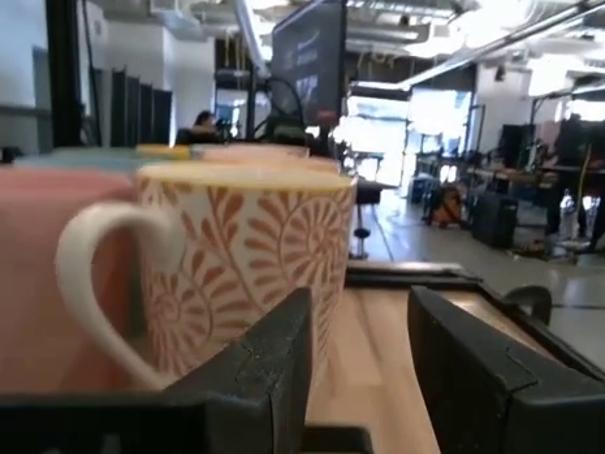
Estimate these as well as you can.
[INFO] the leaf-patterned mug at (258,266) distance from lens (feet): 0.4
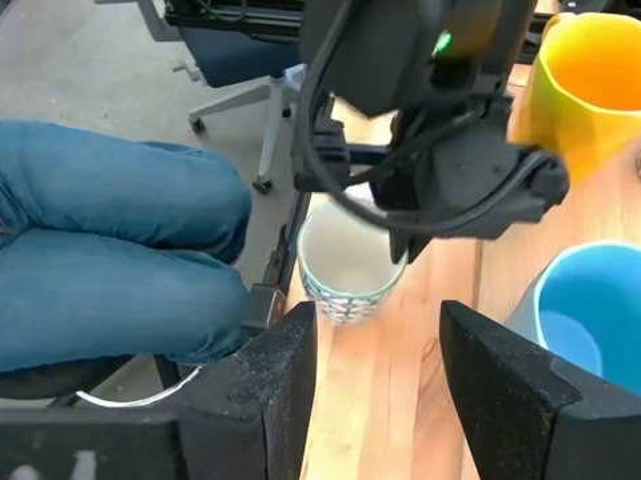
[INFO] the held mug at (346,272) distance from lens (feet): 1.1
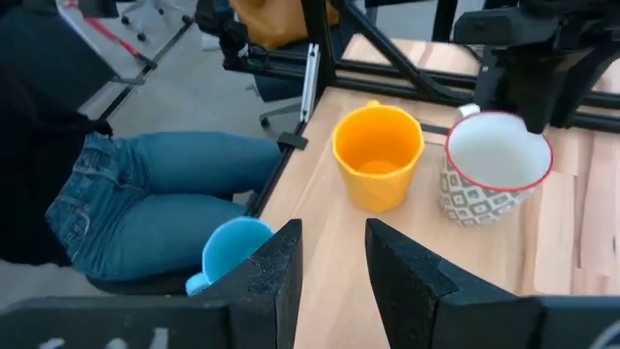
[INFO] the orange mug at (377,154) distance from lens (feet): 1.2
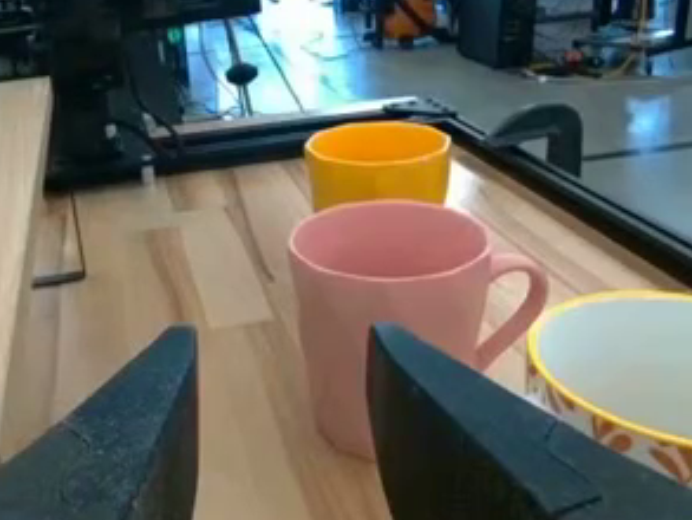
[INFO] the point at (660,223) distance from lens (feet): 1.8
